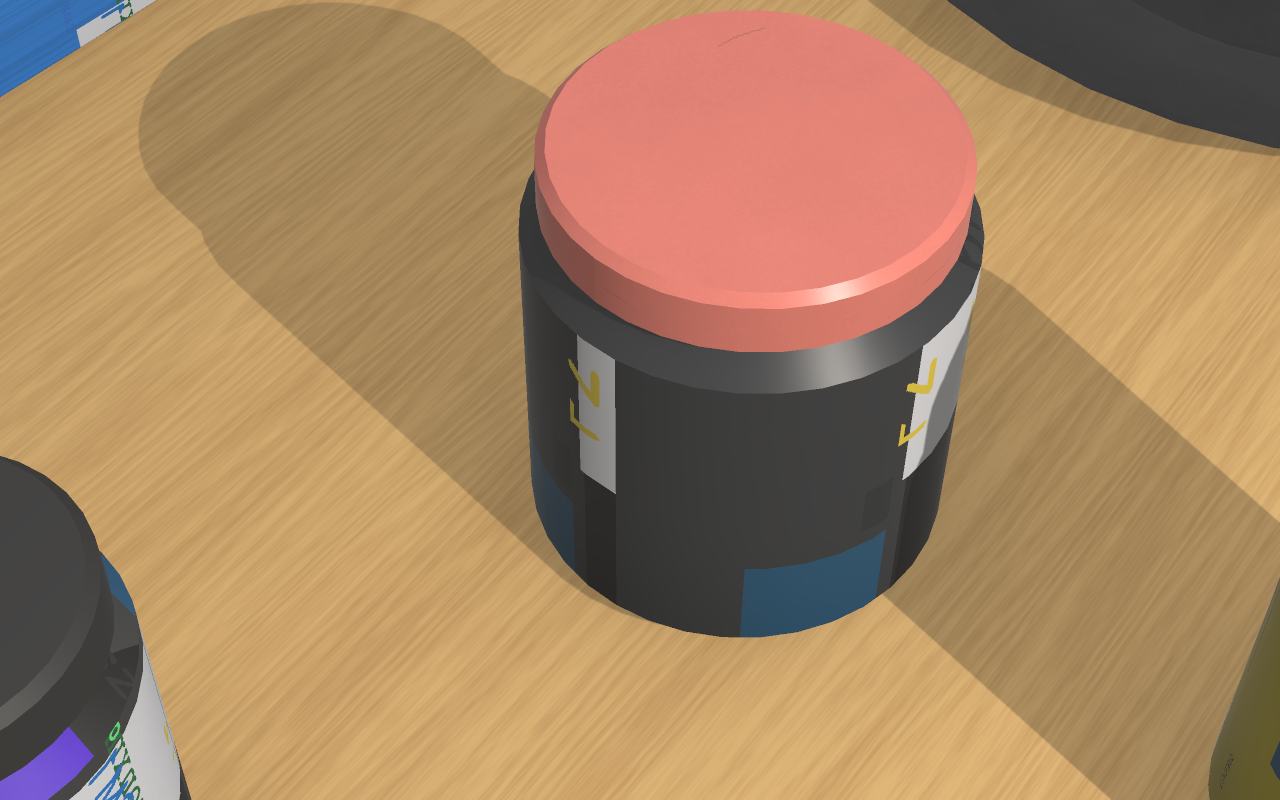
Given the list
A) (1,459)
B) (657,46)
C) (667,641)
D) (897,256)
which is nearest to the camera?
(1,459)

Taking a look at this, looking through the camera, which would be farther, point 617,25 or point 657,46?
point 617,25

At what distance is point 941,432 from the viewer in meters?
0.416

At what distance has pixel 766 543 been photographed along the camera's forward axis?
40.6 cm

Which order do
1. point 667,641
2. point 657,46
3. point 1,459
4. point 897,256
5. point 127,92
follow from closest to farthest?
point 1,459
point 897,256
point 657,46
point 667,641
point 127,92

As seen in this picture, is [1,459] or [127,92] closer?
[1,459]

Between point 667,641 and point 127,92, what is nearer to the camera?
point 667,641

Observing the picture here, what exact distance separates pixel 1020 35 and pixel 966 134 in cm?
15.8

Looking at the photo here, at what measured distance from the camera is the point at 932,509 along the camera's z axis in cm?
43.8

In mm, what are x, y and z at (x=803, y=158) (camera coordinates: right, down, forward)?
(30, -44, 386)

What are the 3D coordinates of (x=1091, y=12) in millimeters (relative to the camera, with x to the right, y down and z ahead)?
(120, -103, 561)

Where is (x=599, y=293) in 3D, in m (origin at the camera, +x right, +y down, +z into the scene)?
(-0.007, -0.019, 0.376)

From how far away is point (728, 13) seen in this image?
414mm

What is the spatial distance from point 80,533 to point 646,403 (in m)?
0.108

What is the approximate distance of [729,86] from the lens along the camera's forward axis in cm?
39.9

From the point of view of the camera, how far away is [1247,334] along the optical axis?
1.626ft

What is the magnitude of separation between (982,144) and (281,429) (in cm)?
19.5

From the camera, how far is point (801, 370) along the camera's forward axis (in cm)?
37.4

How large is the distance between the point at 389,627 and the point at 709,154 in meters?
0.125

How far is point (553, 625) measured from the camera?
1.441 feet

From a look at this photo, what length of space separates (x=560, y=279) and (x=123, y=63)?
222 mm

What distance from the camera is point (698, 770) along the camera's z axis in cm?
41.6

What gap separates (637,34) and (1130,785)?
0.579 ft
